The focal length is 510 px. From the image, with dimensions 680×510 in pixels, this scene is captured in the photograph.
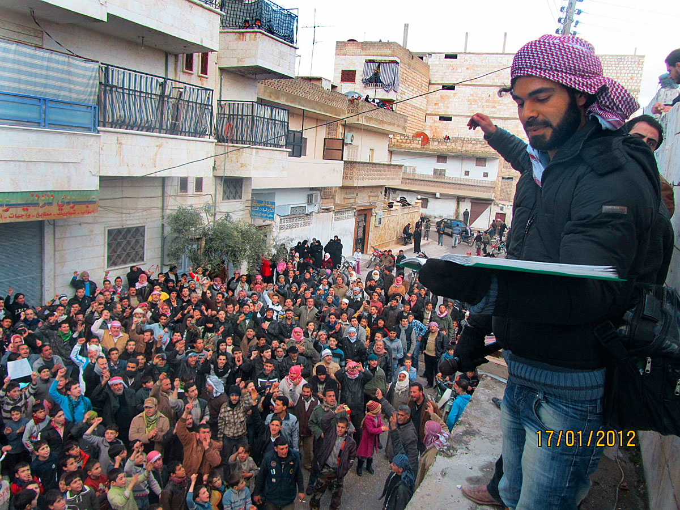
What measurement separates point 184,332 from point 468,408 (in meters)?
5.81

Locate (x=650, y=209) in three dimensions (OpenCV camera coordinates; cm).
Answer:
(106, -15, 173)

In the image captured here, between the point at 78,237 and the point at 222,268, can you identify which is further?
the point at 222,268

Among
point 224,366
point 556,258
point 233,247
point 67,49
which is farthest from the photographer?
point 233,247

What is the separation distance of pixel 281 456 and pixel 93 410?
2.46m

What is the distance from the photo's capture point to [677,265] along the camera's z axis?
320 centimetres

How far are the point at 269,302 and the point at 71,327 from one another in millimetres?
4316

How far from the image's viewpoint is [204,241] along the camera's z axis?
13484 millimetres

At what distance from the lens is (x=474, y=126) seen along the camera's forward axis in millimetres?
2857

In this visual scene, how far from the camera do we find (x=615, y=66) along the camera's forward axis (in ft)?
138

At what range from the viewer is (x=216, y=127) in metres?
14.5

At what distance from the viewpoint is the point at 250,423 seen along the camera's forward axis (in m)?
6.68

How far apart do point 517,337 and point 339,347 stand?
284 inches

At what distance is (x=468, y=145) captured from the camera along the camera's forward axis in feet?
129

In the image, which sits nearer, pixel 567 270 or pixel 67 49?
pixel 567 270

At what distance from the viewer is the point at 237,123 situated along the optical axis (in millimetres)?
14555

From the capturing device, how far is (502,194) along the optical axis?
40.1 metres

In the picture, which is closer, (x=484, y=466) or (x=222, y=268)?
(x=484, y=466)

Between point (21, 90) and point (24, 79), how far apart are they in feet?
0.67

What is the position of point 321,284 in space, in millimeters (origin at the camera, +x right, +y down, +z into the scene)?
(-488, 788, 13477)

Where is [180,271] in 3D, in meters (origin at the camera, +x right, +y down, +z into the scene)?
(-4.51, 0.46, 14.37)

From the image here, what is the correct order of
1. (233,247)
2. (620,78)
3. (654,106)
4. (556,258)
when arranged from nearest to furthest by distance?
(556,258)
(654,106)
(233,247)
(620,78)

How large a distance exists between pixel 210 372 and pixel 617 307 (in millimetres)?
6630
